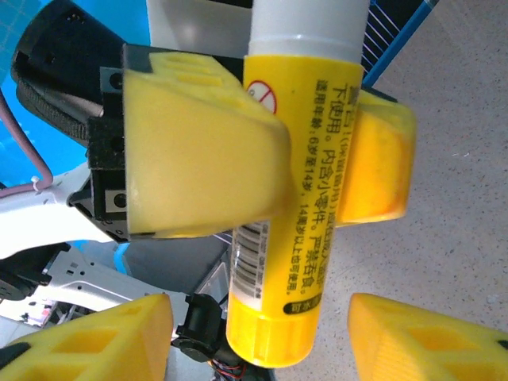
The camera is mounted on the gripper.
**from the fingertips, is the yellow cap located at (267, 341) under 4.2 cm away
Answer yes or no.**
yes

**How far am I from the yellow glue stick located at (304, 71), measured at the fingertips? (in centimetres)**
6.8 cm

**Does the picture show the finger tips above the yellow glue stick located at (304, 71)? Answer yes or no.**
no

